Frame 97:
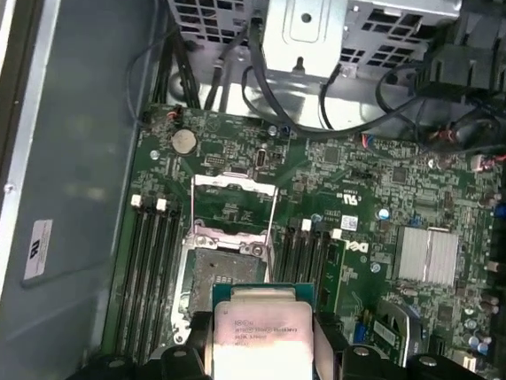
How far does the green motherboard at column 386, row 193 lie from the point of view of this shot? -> 29.3 cm.
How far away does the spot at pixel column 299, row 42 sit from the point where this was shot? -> It's roughly 21.6 cm from the lens.
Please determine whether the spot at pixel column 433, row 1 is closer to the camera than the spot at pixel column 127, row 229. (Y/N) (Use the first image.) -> Y
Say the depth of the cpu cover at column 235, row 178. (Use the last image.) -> 24.4 cm from the camera.
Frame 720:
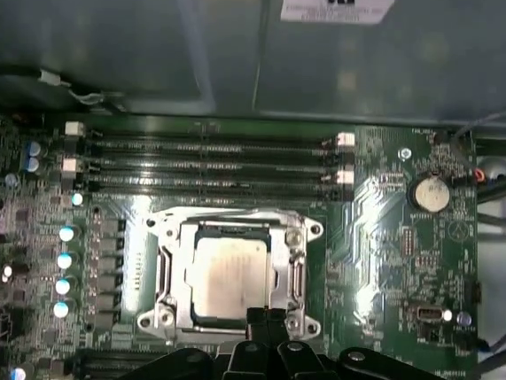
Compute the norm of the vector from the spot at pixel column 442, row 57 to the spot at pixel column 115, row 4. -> I get 11.1 cm.
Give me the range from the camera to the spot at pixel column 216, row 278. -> That's 19.2 cm.
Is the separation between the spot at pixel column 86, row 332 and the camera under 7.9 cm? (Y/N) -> N
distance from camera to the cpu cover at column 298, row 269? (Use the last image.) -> Roughly 19.5 cm.
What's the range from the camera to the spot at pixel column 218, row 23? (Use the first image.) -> Roughly 27.4 cm from the viewpoint.
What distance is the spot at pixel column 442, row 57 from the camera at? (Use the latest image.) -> About 12.6 cm.
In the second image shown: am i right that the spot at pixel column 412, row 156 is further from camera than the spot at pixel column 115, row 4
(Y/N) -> Y
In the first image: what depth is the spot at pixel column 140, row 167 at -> About 29.3 cm.
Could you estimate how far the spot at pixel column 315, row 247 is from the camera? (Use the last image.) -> The spot at pixel column 315, row 247 sits about 20.3 cm away.
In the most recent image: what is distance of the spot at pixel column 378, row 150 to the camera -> 20.9 cm.
